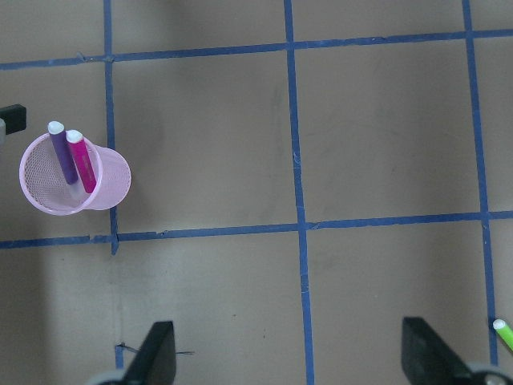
Should the TCP slide left or right to align with the pink pen?
Left

How far forward along the gripper's pointing direction does the pink pen sit relative to the gripper's fingertips (inches)? A rough figure will do.
9 in

